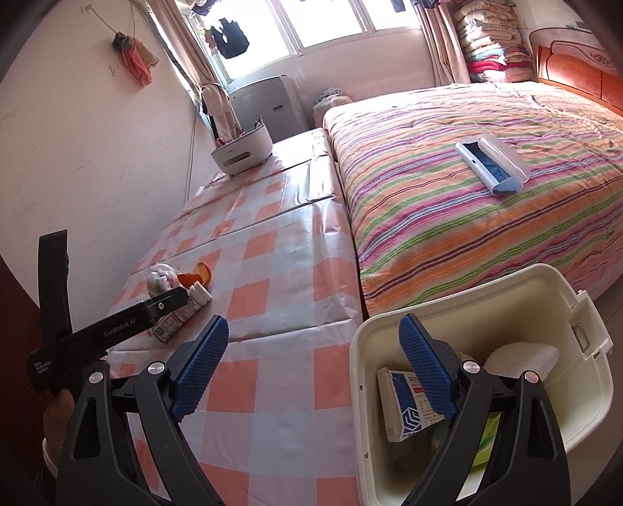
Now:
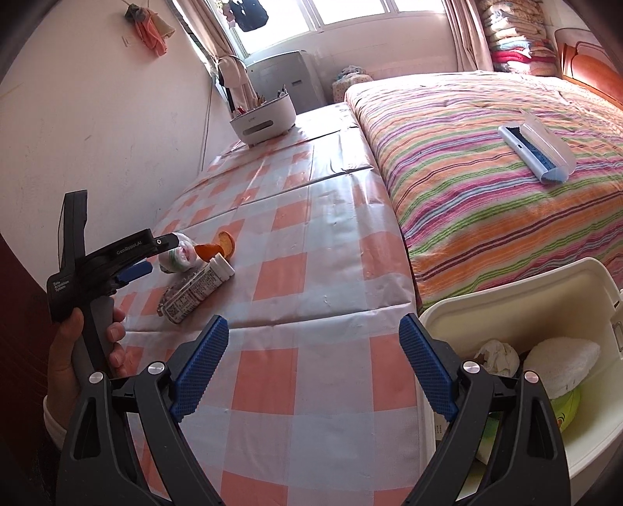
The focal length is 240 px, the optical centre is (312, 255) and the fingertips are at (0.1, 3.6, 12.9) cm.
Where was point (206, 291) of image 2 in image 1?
[188, 314]
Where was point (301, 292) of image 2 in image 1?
[263, 313]
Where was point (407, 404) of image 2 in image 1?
[342, 404]
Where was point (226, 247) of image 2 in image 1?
[204, 275]
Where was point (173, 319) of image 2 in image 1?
[160, 339]
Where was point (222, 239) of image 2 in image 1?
[201, 269]
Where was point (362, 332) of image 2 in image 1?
[308, 345]
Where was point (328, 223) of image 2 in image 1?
[289, 251]
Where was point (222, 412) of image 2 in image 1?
[199, 412]
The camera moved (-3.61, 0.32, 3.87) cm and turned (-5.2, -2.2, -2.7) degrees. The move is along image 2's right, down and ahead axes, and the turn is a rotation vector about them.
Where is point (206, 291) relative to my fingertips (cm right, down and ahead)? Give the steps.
Same point in image 1: (188, 314)
Lens distortion: too large to triangulate
Depth by eye ≈ 25.6 cm
Right of the camera ≈ -12.2 cm
Down from the camera ≈ 4.2 cm
Offset = (right, down, depth) - fingertips = (-12.2, 4.2, 25.6) - (0.1, 3.6, 12.9) = (-12.3, 0.6, 12.7) cm
Between the fingers? no
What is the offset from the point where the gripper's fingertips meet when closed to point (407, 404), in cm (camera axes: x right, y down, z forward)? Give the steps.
Same point in image 1: (342, 404)
Lens distortion: too large to triangulate
Depth by eye ≈ 12.1 cm
Right of the camera ≈ 5.9 cm
Down from the camera ≈ 9.4 cm
Offset = (right, down, depth) - fingertips = (5.9, 9.4, 12.1) - (0.1, 3.6, 12.9) = (5.8, 5.8, -0.8) cm
Between the fingers? no
